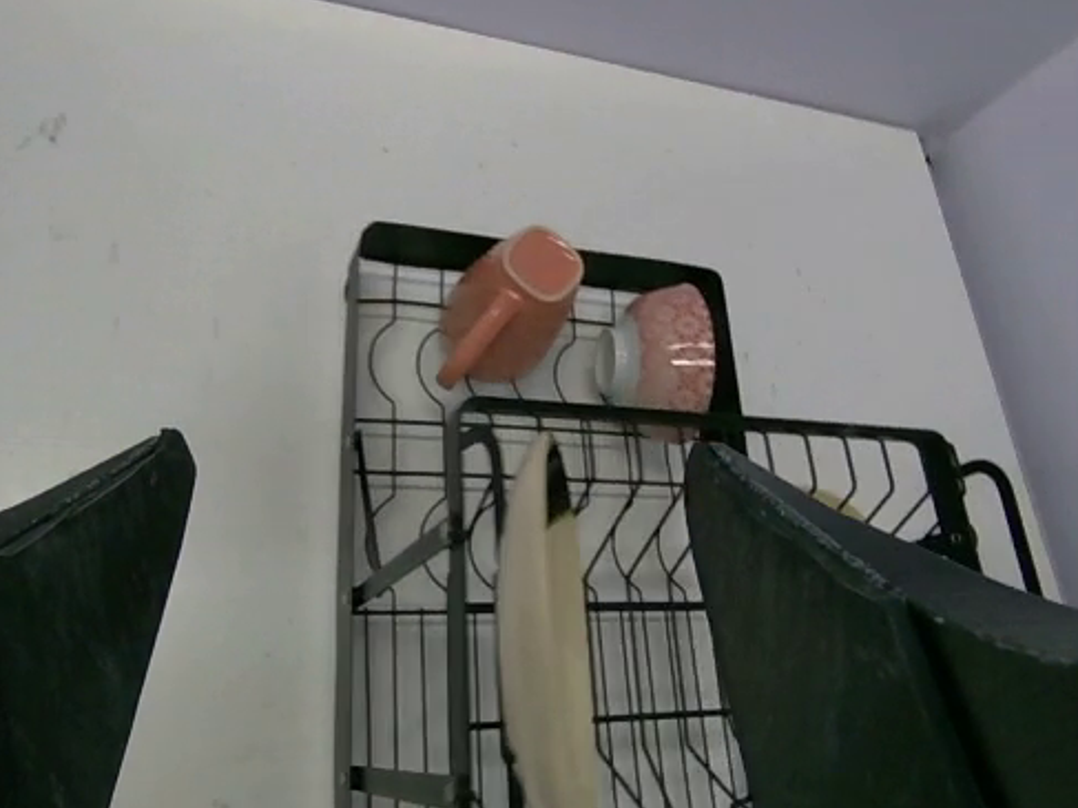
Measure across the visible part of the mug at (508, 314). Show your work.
True size ≈ 7.4 cm
Edge pixels: (457, 284), (552, 341)
Size in the image = √((552 − 457)² + (341 − 284)²) = 111 px
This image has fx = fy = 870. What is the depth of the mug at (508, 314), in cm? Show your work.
Distance from the camera = focal length × true size / size in the image = 870 × 7.4 / 111 = 58.0 cm
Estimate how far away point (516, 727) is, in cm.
32.6
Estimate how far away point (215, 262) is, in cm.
61.8
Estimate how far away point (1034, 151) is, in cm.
87.3
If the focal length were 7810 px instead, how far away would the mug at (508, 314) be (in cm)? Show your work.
Distance from the camera = focal length × true size / size in the image = 7810 × 7.4 / 111 = 520.7 cm
